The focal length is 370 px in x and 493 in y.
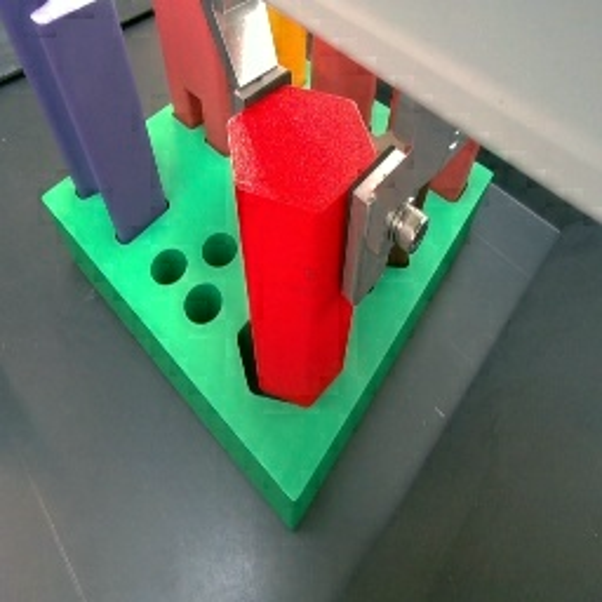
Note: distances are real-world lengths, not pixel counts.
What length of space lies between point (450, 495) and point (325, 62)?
0.723ft

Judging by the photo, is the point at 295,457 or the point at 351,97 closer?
the point at 295,457

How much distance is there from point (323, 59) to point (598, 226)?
0.23 m

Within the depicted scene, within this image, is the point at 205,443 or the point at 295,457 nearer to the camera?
the point at 295,457

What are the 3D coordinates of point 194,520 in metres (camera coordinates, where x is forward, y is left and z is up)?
(0.205, 0.056, -0.093)

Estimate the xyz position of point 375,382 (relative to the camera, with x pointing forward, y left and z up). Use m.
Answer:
(0.212, -0.047, -0.035)

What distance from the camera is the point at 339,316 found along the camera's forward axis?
0.509 ft

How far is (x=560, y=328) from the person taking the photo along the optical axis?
0.743 ft

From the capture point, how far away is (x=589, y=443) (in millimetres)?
166

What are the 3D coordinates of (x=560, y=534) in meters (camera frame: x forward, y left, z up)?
(0.146, -0.107, -0.071)

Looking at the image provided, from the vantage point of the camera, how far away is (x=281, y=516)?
200 mm

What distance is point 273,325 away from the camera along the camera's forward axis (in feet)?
0.49

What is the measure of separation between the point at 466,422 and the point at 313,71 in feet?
0.68

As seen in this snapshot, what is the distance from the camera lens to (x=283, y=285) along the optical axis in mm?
130

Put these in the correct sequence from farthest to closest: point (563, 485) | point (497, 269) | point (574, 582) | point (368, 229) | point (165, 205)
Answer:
point (497, 269) → point (165, 205) → point (563, 485) → point (574, 582) → point (368, 229)

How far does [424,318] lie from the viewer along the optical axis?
269mm

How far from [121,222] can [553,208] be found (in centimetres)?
34.0

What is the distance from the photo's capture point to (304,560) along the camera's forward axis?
0.648 feet

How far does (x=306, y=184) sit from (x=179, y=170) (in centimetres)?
18.1

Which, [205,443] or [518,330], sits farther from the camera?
[518,330]

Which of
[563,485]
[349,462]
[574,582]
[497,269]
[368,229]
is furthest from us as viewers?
[497,269]

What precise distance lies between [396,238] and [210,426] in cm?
15.0

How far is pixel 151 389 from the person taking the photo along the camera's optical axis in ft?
0.79
